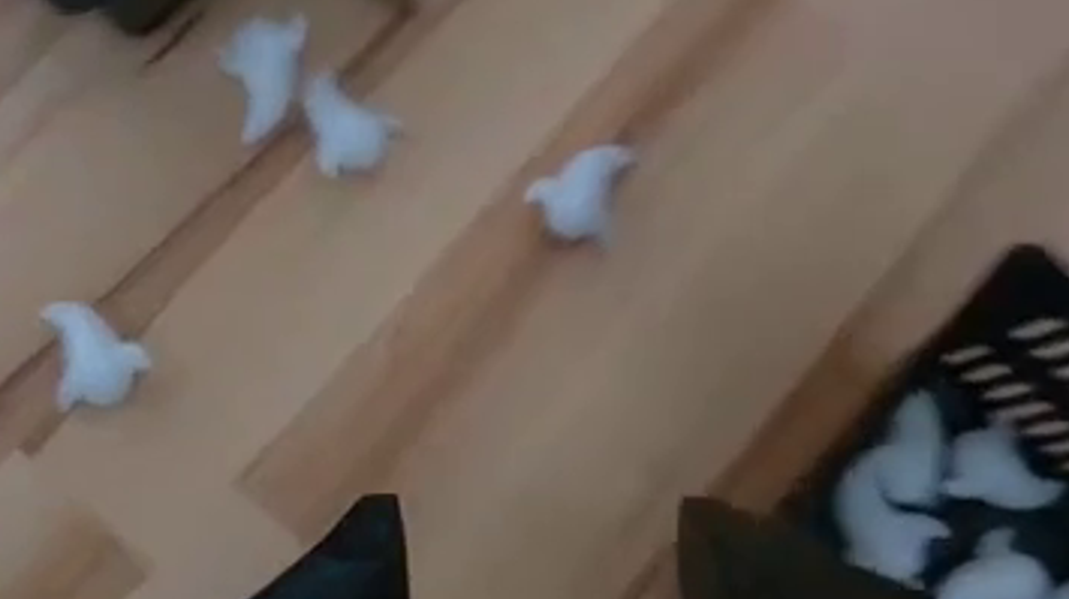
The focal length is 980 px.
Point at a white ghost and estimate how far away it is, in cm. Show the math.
Location: (109, 359)
Edge pixels: (92, 312), (107, 404)
Span in the image = √((107 - 92)² + (404 - 312)²) = 93 px
True span ≈ 2.3 cm
Depth = focal length × true span / span in the image = 980 × 2.3 / 93 = 24.2 cm
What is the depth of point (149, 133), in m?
0.253
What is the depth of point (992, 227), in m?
0.266
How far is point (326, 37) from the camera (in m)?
0.259
